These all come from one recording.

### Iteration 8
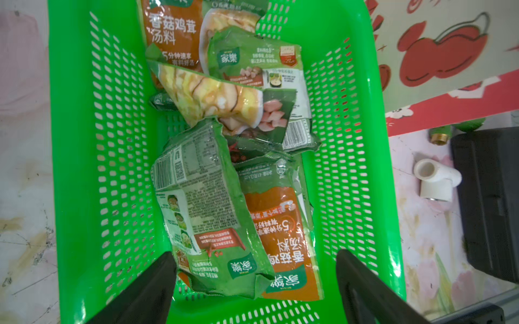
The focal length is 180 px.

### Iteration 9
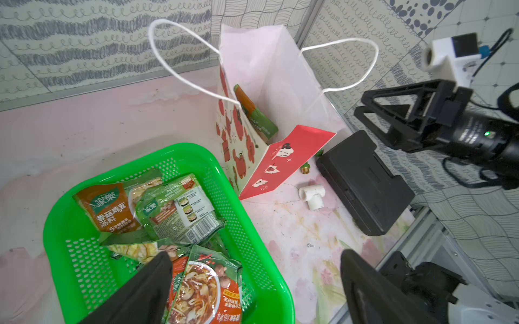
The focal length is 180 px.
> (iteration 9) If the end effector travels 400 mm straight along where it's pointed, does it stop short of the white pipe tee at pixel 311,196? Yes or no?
No.
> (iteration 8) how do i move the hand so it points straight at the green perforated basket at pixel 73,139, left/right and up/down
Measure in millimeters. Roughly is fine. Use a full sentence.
Pointing the fingers straight at the green perforated basket at pixel 73,139 calls for a shift of 118 mm left and 45 mm up.
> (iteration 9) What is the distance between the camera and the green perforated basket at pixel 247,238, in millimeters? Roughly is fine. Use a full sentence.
The depth of the green perforated basket at pixel 247,238 is 339 mm.
